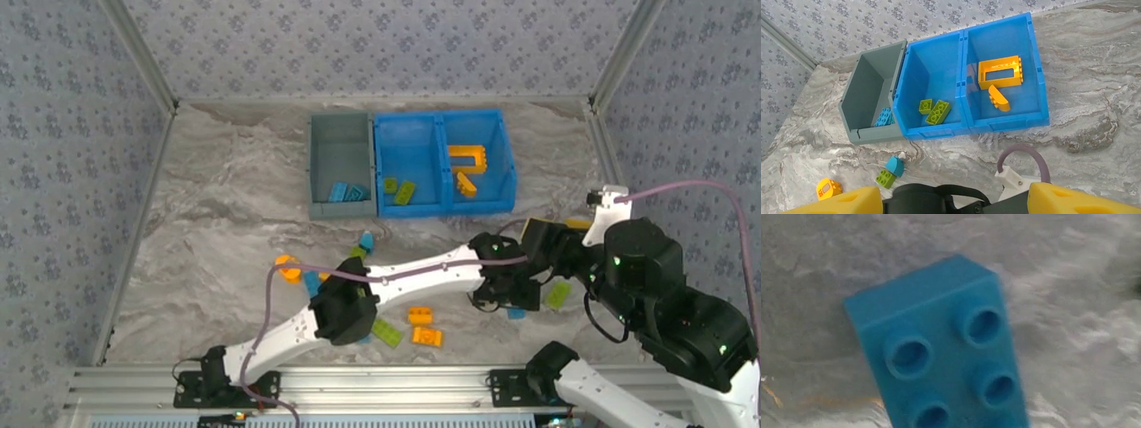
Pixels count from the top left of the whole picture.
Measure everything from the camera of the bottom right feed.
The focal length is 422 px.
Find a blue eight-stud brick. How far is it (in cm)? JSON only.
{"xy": [950, 408], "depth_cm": 9.1}
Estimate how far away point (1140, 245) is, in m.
0.120
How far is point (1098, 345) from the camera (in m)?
0.127
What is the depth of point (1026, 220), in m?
0.107
